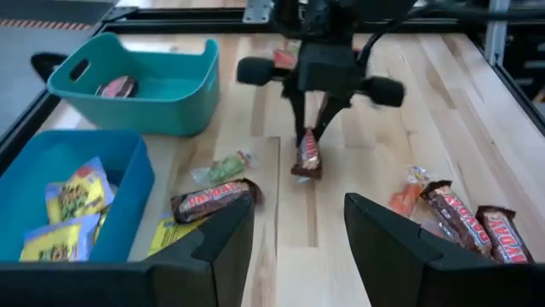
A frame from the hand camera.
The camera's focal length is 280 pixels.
**Going sideways from the left border of the picture to the dark brown-red candy bar seen at (193, 205), would the path cross the yellow packet seen at (60, 242)'s horizontal position?**
yes

**Would moving the yellow packet seen at (60, 242) rightward in the camera view bring it horizontally closer to the dark brown-red candy bar seen at (193, 205)?**
yes

